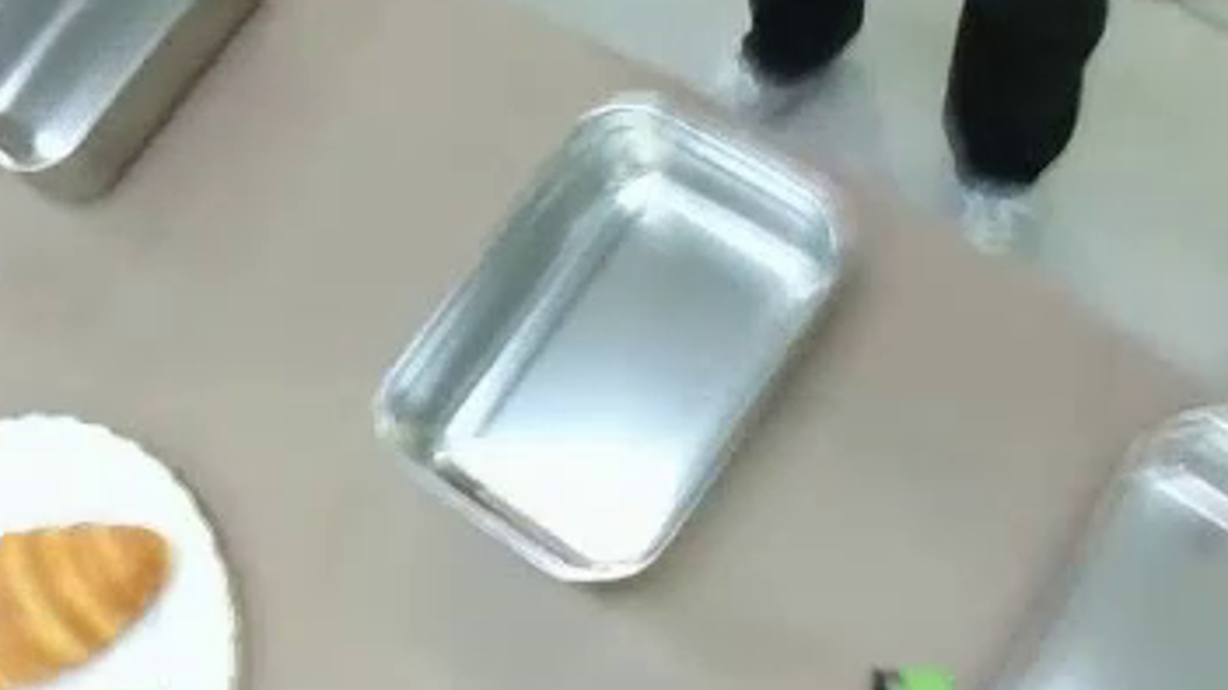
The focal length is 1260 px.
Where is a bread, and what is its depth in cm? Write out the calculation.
Location: (47, 604)
Edges: (23, 529), (55, 676)
Apparent span = √((55 - 23)² + (676 - 529)²) = 150 px
True span ≈ 6.6 cm
Depth = focal length × true span / apparent span = 1260 × 6.6 / 150 = 55.4 cm
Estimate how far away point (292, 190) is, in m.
0.61
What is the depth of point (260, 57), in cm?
63.8
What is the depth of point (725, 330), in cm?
53.4
